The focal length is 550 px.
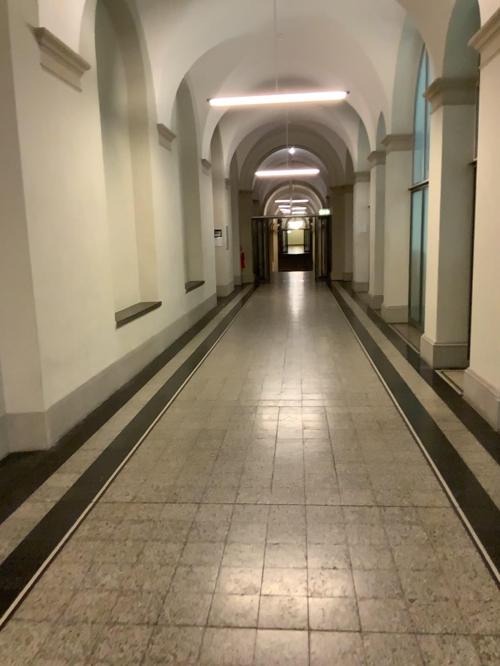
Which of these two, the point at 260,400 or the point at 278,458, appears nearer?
the point at 278,458

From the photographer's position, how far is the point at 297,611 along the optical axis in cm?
223

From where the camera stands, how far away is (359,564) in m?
2.53

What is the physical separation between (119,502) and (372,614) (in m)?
1.60

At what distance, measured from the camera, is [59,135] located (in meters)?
4.42

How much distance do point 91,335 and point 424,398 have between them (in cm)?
302

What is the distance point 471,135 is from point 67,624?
4.60m

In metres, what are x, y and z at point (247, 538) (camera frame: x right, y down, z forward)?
(-0.01, 1.08, 2.77)

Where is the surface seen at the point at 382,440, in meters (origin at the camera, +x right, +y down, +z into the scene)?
(0.98, 0.84, 4.03)

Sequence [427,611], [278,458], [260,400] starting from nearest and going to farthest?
[427,611]
[278,458]
[260,400]

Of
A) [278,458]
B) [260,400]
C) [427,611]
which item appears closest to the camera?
[427,611]

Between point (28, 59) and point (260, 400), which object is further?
point (260, 400)

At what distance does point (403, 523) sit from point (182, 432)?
6.45 ft

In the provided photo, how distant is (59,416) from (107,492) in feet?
4.08

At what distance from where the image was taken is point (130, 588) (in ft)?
7.87

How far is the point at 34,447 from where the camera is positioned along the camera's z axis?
13.5 ft

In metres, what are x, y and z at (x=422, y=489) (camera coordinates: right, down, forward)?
(1.02, 0.97, 3.25)

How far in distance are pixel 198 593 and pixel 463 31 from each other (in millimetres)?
4558

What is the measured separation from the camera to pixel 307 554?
8.59 ft

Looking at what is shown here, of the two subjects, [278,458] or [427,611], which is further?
[278,458]

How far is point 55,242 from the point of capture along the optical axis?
4328 mm

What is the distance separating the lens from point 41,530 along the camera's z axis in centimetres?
289

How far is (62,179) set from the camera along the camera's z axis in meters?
4.45
